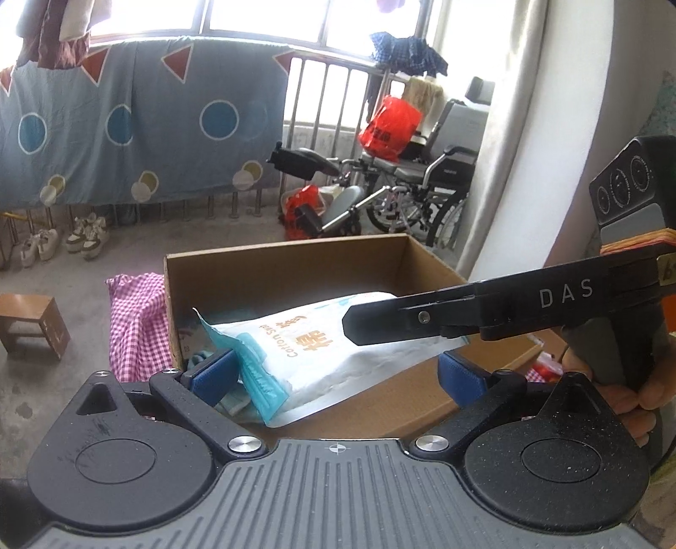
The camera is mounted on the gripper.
Range to the pink checked cloth at pixel (135, 321)? Answer in a sentence.
Answer:
The image puts the pink checked cloth at pixel (135, 321) at a depth of 32.9 centimetres.
Camera distance of the wheelchair at pixel (423, 186)? Answer in a sentence.
Answer:
From the lens, the wheelchair at pixel (423, 186) is about 123.2 centimetres away.
Which object has the greater depth, pixel (455, 167) or the box at pixel (287, 258)? Answer in a sentence.
Answer:
Comparing how far pixel (455, 167) and the box at pixel (287, 258) are from the camera, the farther is pixel (455, 167).
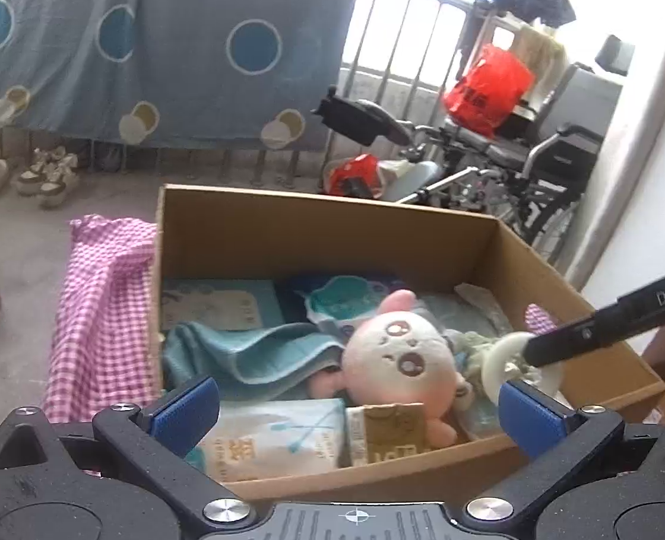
Range to the teal towel at pixel (245, 355)? Answer in a sentence.
Answer:
The image puts the teal towel at pixel (245, 355) at a depth of 31.3 centimetres.
Camera distance of the wheelchair at pixel (506, 159)? Answer in a sentence.
Answer:
From the lens, the wheelchair at pixel (506, 159) is about 122.4 centimetres away.
Which object has the greater depth, the pink checked cloth at pixel (103, 302) or the blue patterned sheet at pixel (120, 35)? Answer in a sentence.
Answer:
Comparing how far the pink checked cloth at pixel (103, 302) and the blue patterned sheet at pixel (120, 35) are from the camera, the farther is the blue patterned sheet.
